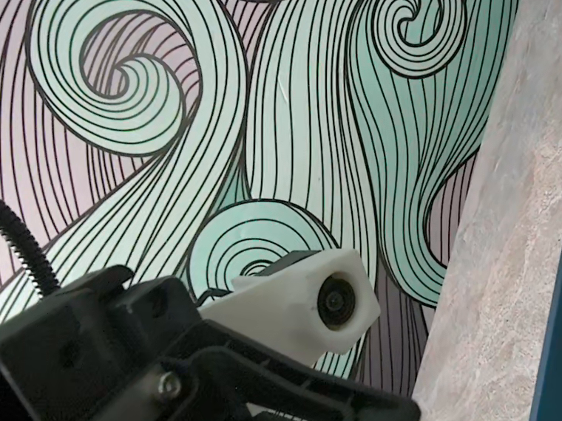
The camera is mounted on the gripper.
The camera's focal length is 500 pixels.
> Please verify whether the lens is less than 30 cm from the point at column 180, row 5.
no
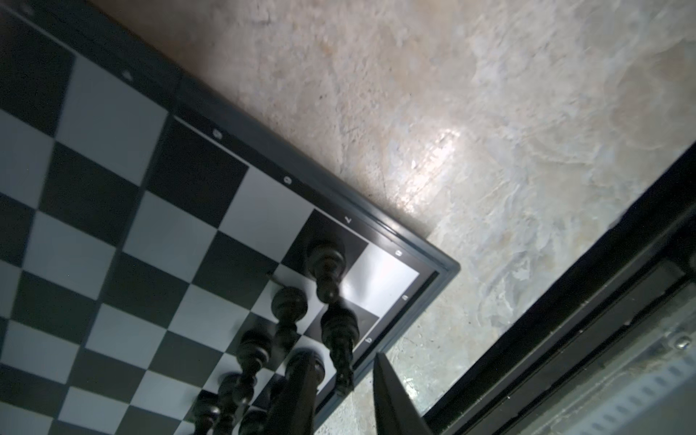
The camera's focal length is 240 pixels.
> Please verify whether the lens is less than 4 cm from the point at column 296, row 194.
no
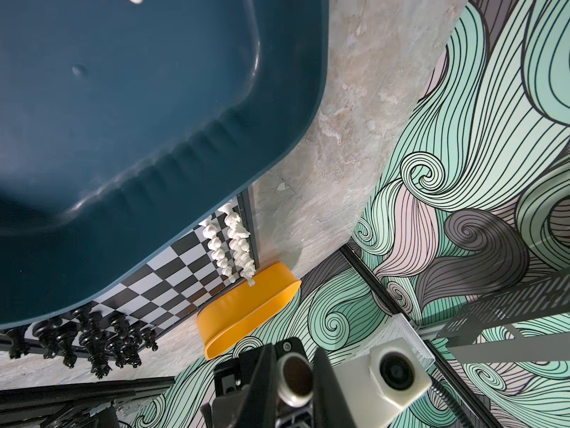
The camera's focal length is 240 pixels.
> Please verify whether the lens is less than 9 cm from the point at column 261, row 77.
no
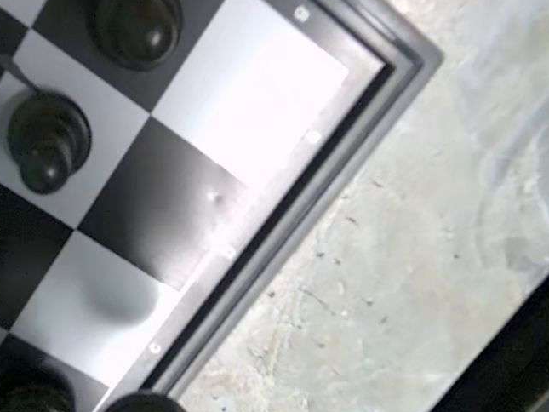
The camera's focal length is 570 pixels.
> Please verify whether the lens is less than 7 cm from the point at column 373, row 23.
no
